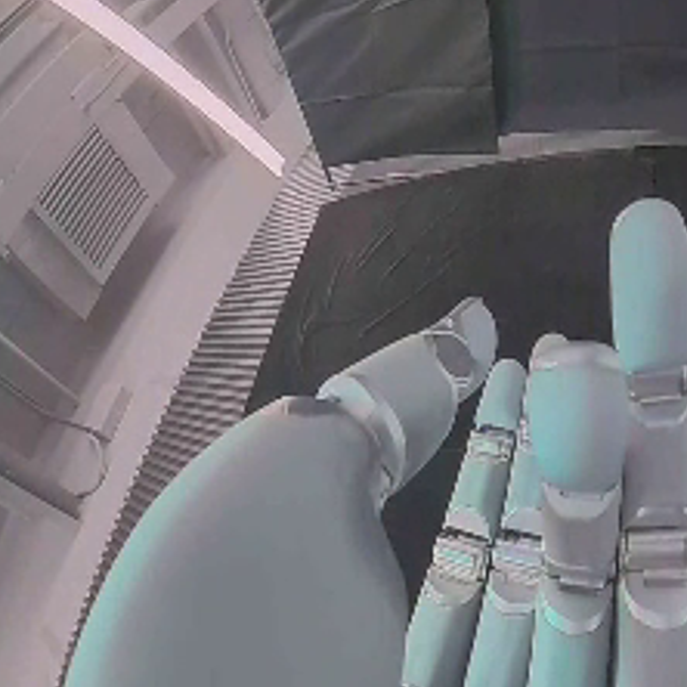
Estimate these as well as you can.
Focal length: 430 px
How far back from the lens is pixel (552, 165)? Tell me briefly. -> Maybe 1.043 m.
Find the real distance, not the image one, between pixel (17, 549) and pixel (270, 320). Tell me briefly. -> About 1.174 m.
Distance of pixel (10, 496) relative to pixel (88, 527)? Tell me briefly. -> Estimated: 0.322 m.
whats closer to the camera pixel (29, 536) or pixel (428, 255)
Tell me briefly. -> That would be pixel (428, 255).
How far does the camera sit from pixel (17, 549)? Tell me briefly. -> Looks like 1.207 m.
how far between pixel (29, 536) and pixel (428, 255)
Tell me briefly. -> That's roughly 1.528 m.
